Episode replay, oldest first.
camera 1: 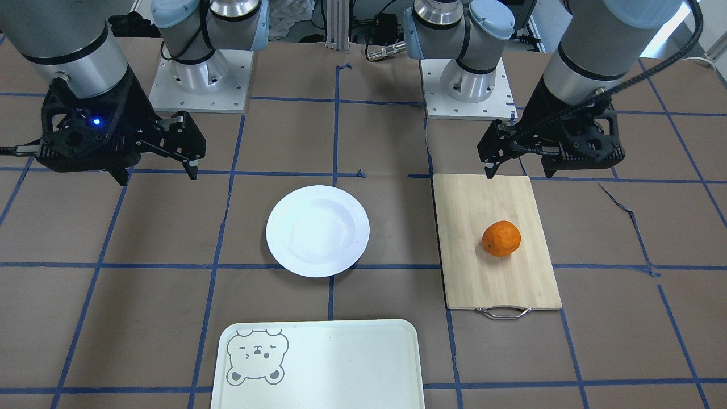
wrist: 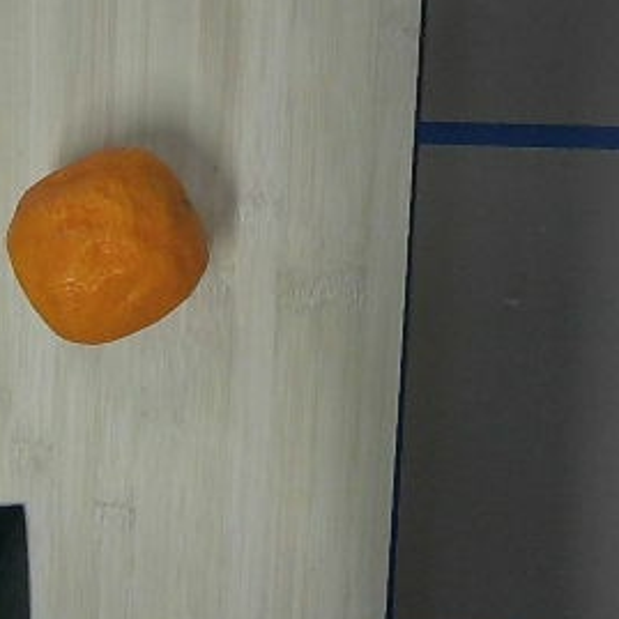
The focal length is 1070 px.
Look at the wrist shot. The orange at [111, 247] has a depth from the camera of 0.393 m.
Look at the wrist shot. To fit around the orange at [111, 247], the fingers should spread 0.072 m.
